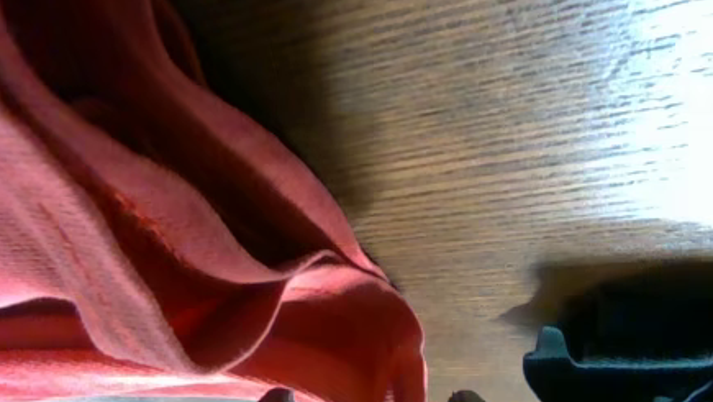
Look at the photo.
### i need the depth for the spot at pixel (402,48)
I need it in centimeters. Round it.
7 centimeters

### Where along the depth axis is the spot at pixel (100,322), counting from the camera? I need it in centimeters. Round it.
7 centimeters

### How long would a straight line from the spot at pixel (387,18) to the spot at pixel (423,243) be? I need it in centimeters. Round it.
5 centimeters

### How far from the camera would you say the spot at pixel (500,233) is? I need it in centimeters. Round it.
10 centimeters

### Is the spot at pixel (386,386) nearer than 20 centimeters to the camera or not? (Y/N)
Y

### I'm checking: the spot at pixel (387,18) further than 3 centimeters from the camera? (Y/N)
Y

